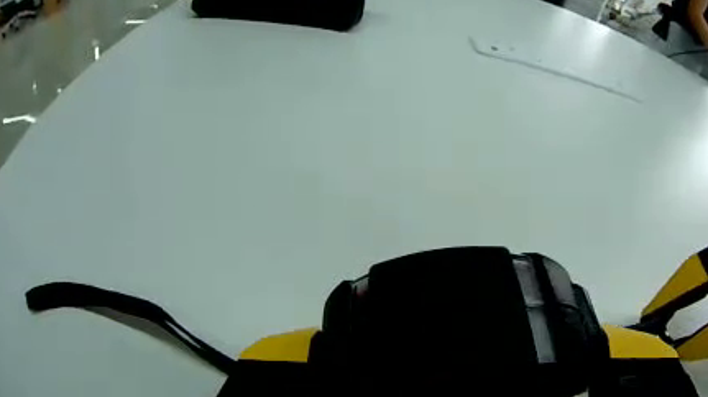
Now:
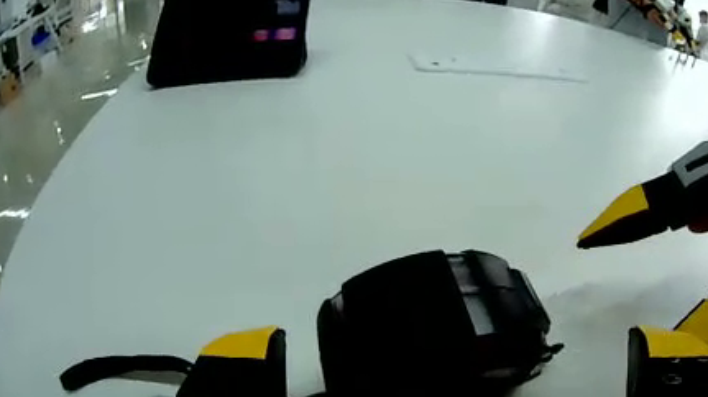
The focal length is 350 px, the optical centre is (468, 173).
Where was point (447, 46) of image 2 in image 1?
[507, 36]
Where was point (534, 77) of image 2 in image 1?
[590, 86]
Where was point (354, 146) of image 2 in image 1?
[398, 114]
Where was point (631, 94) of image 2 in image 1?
[680, 123]
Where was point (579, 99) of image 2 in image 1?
[630, 117]
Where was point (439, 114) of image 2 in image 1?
[491, 100]
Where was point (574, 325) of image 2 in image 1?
hidden
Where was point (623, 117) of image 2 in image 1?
[671, 144]
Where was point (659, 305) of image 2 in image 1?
hidden
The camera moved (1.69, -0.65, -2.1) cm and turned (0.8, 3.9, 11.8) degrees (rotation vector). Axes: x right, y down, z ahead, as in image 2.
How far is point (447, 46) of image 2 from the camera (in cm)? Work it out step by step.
Same point in image 1: (507, 36)
Lens distortion: too large to triangulate
Depth by eye ≈ 58.5 cm
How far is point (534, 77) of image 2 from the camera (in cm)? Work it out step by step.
Same point in image 1: (590, 86)
Lens distortion: too large to triangulate
Depth by eye ≈ 54.1 cm
